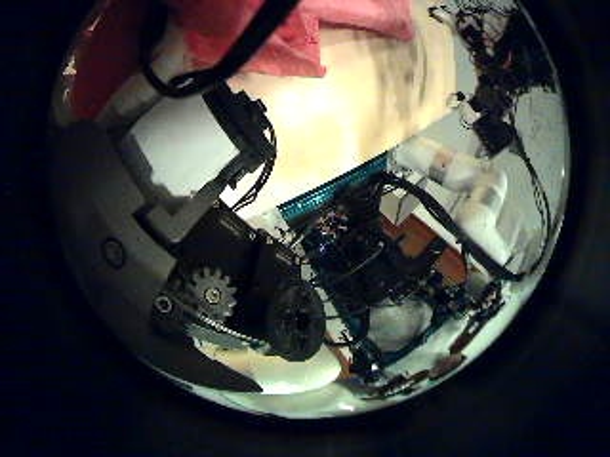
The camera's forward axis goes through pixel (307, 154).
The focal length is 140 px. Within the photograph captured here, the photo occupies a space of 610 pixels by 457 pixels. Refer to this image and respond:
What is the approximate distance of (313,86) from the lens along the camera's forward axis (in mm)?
178

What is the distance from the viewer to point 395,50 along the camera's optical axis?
0.202 m

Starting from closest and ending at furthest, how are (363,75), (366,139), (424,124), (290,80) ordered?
1. (290,80)
2. (363,75)
3. (366,139)
4. (424,124)

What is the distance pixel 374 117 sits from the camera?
9.53 inches

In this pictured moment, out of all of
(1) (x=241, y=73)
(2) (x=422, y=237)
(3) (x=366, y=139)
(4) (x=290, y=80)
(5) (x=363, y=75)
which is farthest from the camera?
(2) (x=422, y=237)

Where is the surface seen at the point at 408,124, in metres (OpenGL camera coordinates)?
(0.244, 0.071, -0.297)

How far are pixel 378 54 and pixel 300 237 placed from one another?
461 mm

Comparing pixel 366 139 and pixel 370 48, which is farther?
pixel 366 139

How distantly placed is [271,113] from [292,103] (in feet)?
0.096

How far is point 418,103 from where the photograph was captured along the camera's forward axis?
0.935ft

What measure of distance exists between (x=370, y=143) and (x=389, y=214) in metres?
1.218

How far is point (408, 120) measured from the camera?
11.52 inches

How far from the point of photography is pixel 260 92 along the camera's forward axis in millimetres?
156

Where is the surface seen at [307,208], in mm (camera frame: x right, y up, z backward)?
(1, -132, -338)

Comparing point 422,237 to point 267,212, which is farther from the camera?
point 422,237

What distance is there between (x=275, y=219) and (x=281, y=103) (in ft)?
0.766

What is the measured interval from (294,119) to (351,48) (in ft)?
0.443

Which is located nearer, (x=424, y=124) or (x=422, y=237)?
(x=424, y=124)

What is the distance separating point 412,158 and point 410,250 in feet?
4.402

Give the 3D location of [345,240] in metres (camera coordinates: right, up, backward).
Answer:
(0.176, -0.396, -0.585)

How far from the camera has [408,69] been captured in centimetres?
23.2

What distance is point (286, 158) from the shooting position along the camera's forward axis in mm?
206

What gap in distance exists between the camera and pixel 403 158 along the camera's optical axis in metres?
0.348
